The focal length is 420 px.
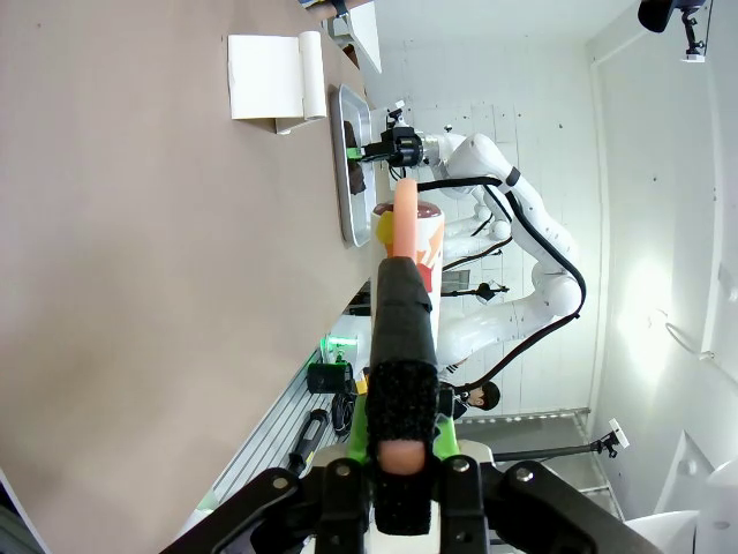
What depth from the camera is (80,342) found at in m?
0.213

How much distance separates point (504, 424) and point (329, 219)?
4142mm

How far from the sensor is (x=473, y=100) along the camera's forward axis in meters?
3.768

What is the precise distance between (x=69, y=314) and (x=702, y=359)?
2899mm

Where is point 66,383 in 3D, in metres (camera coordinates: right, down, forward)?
(-0.179, 0.060, 0.198)

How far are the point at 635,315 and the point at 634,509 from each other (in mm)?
1693

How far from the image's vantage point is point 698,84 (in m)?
1.749

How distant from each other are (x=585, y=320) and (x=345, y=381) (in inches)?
145.42

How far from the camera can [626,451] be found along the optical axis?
303.7 cm

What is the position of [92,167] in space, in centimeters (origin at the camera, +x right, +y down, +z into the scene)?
(-18.1, -7.6, 22.6)

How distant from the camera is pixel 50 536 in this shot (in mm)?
157

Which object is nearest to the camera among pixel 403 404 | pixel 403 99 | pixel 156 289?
pixel 403 404

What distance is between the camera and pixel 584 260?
3.824m

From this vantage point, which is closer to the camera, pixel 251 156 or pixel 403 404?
pixel 403 404

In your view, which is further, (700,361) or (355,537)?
(700,361)

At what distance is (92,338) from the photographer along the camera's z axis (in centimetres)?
22.4

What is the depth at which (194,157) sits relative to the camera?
13.64 inches

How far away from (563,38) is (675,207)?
2088 millimetres

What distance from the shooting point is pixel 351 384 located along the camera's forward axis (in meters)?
1.098

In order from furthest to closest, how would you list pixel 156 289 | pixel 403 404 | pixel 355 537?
1. pixel 156 289
2. pixel 403 404
3. pixel 355 537

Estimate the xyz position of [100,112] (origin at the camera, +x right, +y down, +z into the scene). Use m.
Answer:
(-0.182, -0.116, 0.227)

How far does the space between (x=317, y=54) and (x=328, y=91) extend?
0.391 m

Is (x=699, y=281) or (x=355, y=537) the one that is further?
(x=699, y=281)
